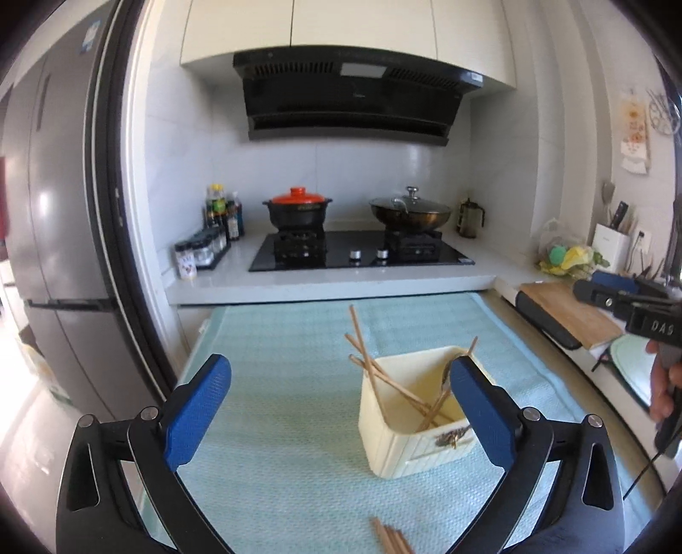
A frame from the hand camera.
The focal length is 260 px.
Give me the width of the red-lidded pot located at 299,208, please. Answer in inches. Answer in JSON.

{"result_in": 8}

Seen from the camera, which is farther off, the red-lidded pot located at 299,208 or the wooden chopstick located at 368,364? Answer in JSON.

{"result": "red-lidded pot"}

The cream ribbed utensil box located at 396,451 is how far from the camera, in inches? Answer in JSON.

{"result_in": 9}

